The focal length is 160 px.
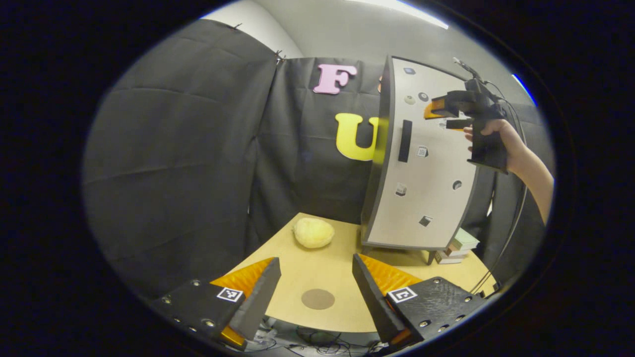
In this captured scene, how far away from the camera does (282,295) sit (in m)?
0.358

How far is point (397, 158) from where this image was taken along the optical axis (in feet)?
1.399

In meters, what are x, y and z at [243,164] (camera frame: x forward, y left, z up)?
(0.918, 0.461, 0.117)

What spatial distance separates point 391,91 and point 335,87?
2.241 feet

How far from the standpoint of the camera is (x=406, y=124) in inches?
15.34

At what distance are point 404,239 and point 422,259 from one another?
0.300 m

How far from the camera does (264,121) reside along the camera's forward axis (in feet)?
3.233

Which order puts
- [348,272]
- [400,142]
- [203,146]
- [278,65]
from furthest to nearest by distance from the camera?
[278,65]
[203,146]
[348,272]
[400,142]

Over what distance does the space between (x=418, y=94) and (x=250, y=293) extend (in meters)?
0.610

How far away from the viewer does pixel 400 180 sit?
1.445 ft

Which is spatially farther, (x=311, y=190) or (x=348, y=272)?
(x=311, y=190)

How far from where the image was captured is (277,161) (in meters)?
1.006

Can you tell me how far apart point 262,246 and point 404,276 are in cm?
66.0

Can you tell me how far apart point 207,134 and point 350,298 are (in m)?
1.022

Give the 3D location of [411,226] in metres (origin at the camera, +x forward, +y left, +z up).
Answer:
(0.463, -0.333, -0.185)

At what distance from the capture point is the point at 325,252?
639 millimetres

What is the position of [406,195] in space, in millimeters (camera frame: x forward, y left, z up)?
(445, -286, -54)

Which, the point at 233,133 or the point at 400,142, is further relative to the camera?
the point at 233,133

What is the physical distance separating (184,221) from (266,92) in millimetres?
1092

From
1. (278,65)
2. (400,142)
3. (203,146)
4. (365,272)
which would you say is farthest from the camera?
(278,65)

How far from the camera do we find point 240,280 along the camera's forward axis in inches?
3.56

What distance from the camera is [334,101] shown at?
923 mm

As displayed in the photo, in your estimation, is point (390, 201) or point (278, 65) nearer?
point (390, 201)
